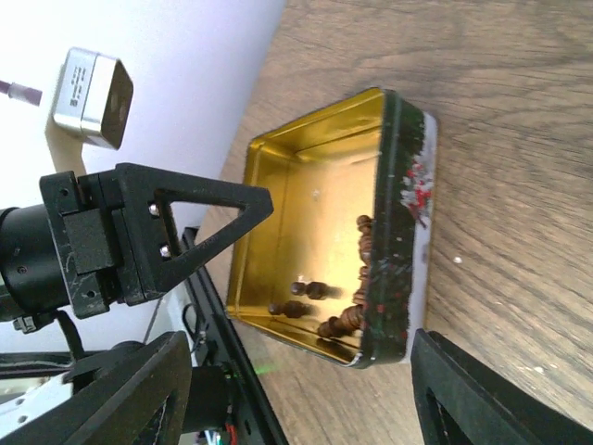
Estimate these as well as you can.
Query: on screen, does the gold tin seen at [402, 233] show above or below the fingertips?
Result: above
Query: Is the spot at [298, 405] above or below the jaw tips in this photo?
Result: below
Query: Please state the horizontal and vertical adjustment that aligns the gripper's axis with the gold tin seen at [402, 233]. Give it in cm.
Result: 6.2 right and 2.6 down
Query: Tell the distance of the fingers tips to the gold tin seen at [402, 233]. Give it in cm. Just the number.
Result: 14.1
